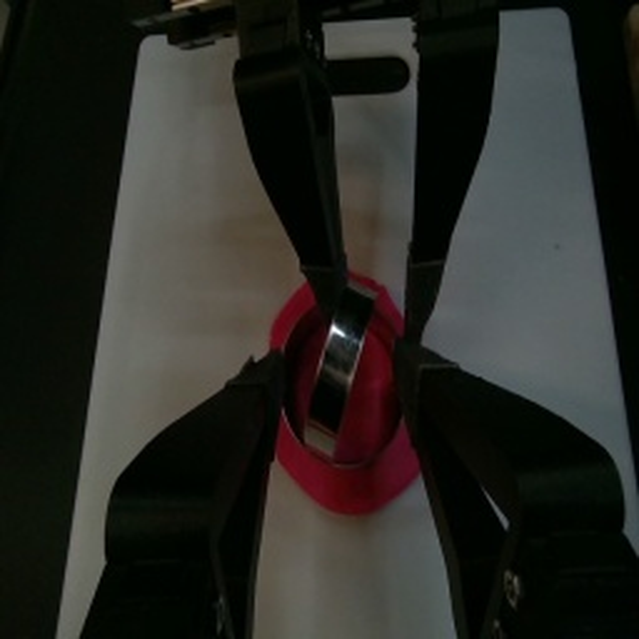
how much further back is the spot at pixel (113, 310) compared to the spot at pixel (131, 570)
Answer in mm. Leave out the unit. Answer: 157
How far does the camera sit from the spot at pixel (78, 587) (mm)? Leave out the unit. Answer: 194
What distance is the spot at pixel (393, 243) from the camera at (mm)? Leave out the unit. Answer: 218
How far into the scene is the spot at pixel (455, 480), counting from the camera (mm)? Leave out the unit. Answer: 112
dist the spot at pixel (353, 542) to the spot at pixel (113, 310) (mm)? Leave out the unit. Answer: 165
